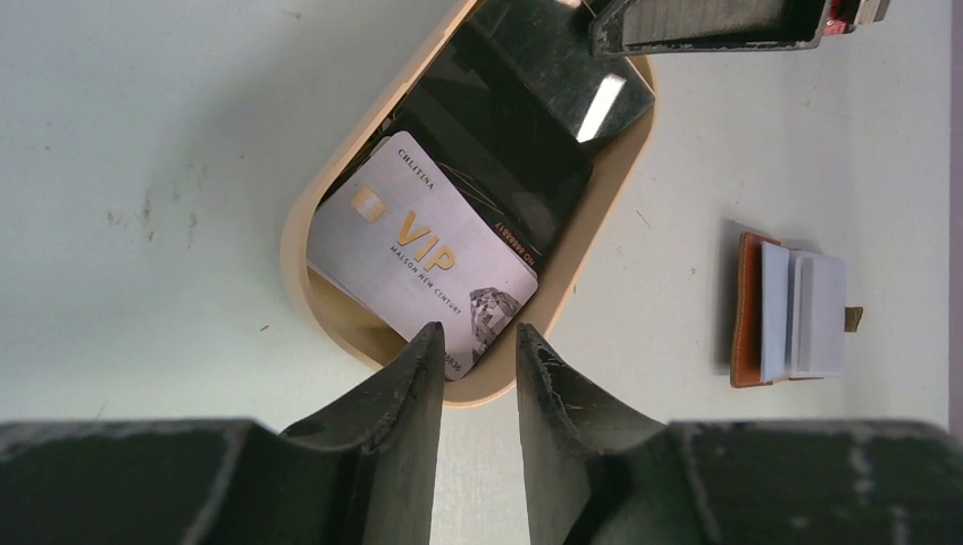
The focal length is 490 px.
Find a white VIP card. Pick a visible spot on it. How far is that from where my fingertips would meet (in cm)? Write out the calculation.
Where the fingertips would meet: at (479, 332), depth ~ 14.9 cm
White VIP card: at (405, 249), depth ~ 17.5 cm
Ahead = object depth - fingertip depth = 17.5 - 14.9 = 2.6 cm
Right of the fingertips ~ -2.6 cm
Down from the fingertips ~ -2.7 cm
Straight-line distance = sqrt(ahead**2 + right**2 + down**2) = sqrt(2.6**2 + (-2.6)**2 + (-2.7)**2) = 4.6 cm
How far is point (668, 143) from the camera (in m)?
0.303
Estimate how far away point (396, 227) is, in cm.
17.3
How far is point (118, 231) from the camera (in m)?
0.154
